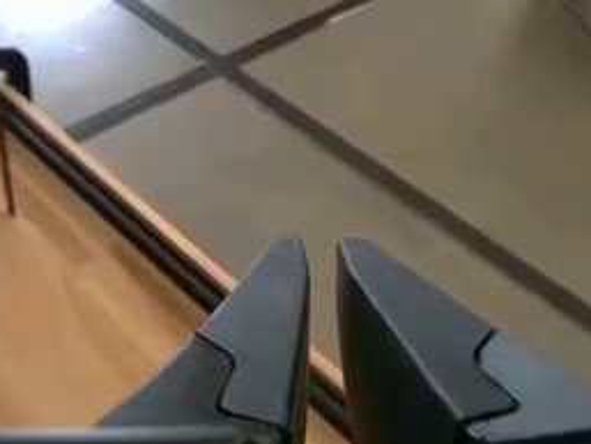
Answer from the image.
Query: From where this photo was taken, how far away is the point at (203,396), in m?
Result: It's about 0.064 m away.
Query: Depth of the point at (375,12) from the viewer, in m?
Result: Depth: 2.675 m.
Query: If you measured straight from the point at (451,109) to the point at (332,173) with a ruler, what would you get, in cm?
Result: Best guess: 53.6 cm.
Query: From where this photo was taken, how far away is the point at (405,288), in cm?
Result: 8.8 cm or so.
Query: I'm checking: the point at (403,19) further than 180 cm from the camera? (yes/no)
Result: Yes.
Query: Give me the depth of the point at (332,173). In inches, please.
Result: It's 80.4 in away.
